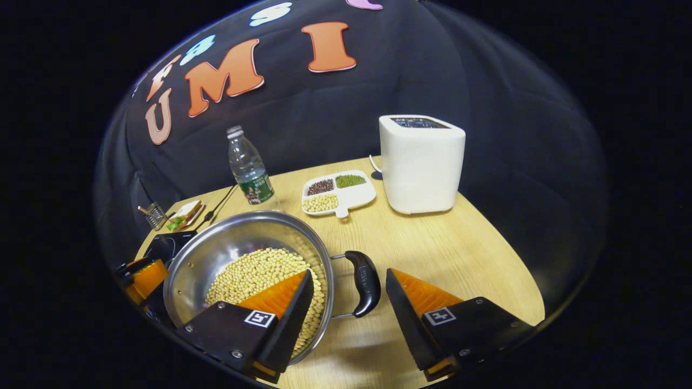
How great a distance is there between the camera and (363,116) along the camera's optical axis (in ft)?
1.701

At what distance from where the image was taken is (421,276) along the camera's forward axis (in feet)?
0.580

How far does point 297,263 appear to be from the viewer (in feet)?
0.681

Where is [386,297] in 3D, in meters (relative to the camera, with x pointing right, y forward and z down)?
(0.044, 0.162, 0.127)

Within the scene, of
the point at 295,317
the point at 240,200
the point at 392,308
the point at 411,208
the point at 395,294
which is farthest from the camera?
the point at 240,200

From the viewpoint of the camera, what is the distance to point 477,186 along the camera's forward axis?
1.869 feet

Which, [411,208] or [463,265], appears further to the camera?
[411,208]

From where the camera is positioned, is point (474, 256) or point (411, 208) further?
point (411, 208)

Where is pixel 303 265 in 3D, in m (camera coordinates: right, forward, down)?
(-0.057, 0.205, 0.097)

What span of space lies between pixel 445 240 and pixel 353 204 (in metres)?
0.170

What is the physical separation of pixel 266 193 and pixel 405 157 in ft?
0.799

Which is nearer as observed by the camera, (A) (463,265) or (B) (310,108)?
(A) (463,265)

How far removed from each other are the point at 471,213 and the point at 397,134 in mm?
202

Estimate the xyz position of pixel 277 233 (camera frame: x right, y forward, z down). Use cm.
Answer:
(-9.9, 23.0, 5.6)

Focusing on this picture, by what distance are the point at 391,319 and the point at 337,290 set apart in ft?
0.252

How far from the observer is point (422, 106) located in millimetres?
503

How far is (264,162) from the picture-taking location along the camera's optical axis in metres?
0.568

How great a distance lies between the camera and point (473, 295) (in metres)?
0.130

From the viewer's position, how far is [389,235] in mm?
248

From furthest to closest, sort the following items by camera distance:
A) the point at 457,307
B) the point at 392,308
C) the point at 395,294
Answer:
1. the point at 392,308
2. the point at 395,294
3. the point at 457,307

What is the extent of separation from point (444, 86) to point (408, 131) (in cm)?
55.6

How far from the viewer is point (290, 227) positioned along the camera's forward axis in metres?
0.214

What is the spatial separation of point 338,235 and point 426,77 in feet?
2.220
